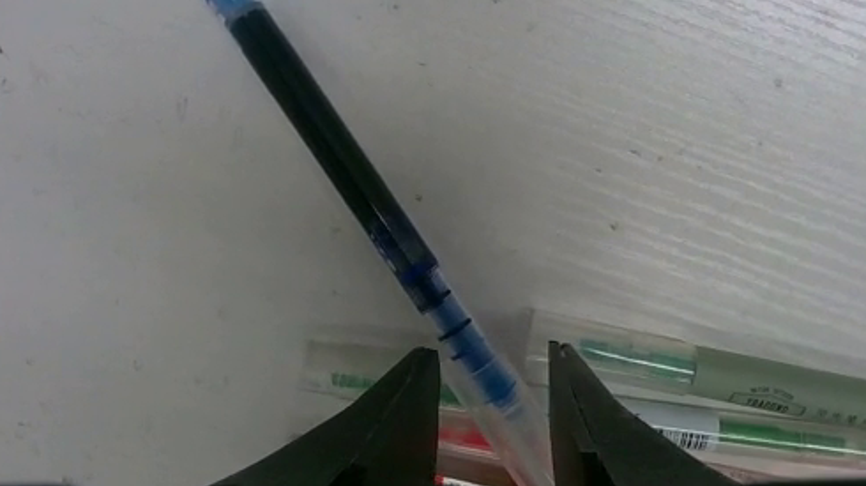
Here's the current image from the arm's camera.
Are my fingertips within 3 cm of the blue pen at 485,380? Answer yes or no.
Yes.
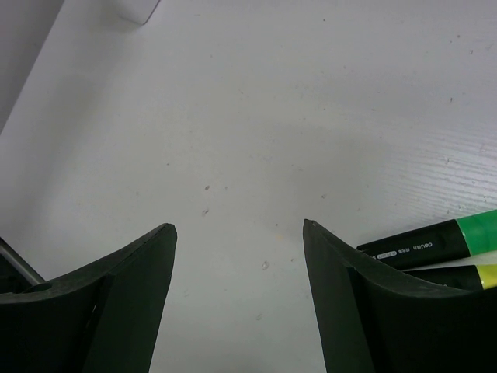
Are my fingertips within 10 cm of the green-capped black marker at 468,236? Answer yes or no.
No.
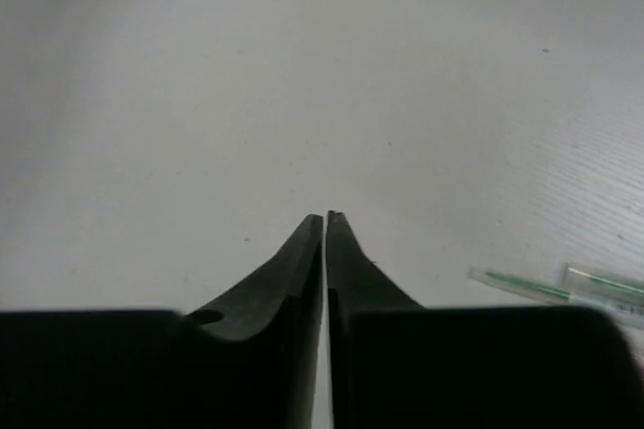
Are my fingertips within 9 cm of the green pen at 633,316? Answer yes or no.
No.
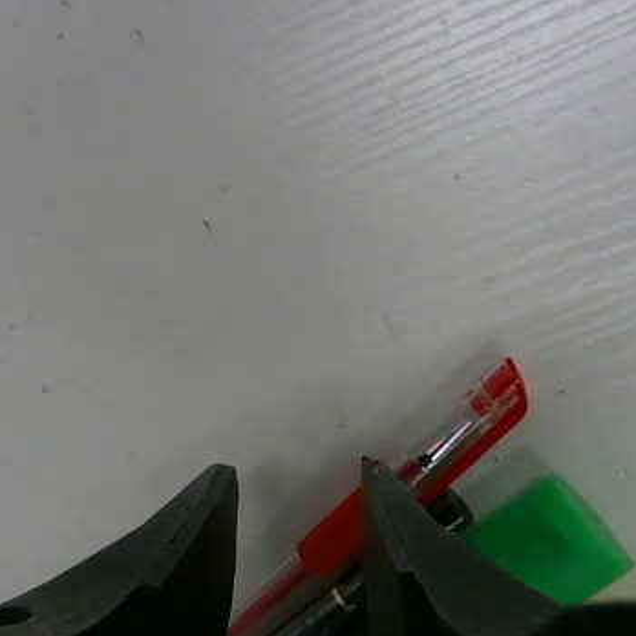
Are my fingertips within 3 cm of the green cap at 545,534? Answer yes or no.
No.
